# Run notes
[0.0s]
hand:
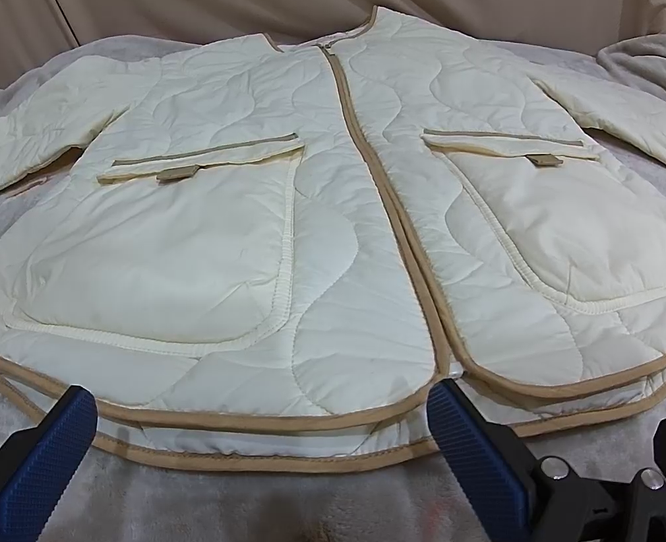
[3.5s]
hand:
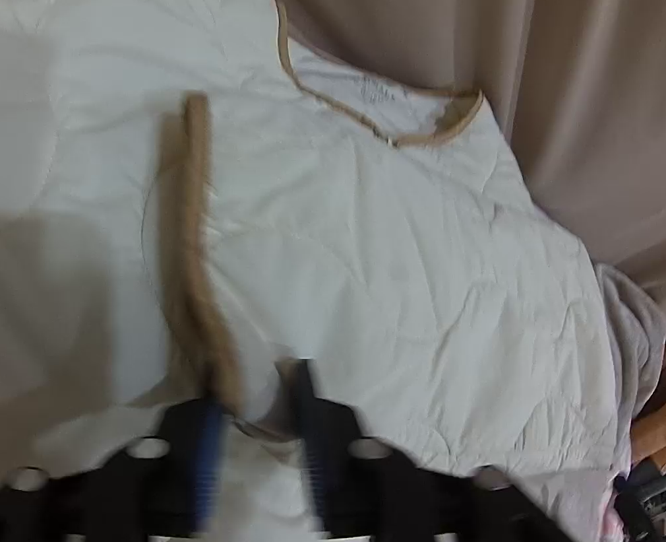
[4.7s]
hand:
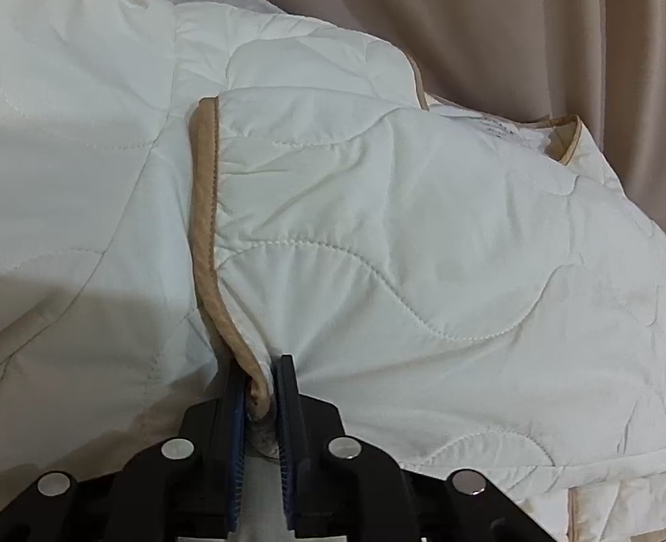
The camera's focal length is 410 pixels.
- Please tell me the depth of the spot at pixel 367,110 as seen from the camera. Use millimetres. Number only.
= 153
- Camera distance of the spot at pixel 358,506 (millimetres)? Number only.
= 66
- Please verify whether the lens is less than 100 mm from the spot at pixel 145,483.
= yes
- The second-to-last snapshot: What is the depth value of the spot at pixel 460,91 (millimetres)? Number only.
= 310
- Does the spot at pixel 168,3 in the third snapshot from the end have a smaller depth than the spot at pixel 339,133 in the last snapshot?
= no
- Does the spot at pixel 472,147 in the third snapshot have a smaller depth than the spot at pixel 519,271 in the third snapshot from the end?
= yes
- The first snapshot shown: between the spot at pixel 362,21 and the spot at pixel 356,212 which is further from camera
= spot at pixel 362,21
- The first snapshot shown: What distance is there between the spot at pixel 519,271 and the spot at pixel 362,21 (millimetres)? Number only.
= 528
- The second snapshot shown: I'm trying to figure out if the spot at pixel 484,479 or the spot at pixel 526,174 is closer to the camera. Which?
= spot at pixel 484,479
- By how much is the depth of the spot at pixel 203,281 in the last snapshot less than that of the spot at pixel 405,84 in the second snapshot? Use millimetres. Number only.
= 192
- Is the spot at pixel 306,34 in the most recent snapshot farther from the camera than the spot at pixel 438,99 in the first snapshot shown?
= no
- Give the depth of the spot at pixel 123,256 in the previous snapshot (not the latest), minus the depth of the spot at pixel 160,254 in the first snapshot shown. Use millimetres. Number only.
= -83
